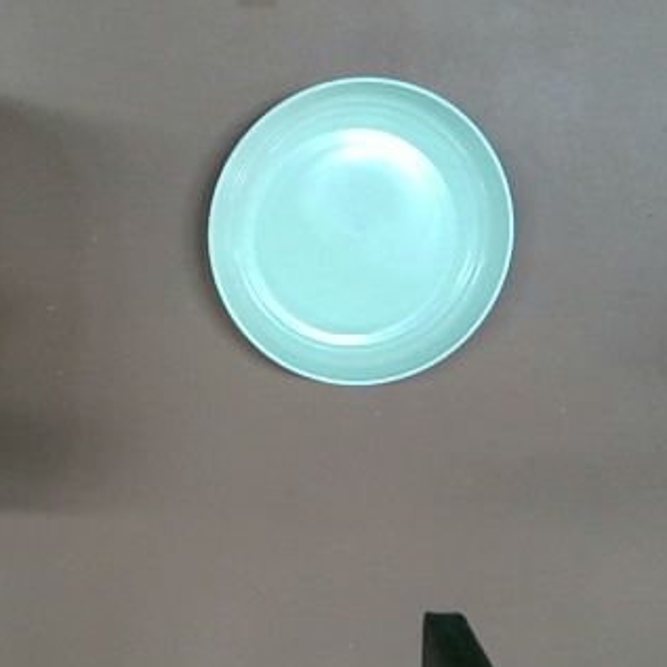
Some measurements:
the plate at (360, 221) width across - 7.8 inches
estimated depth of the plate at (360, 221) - 21.3 inches
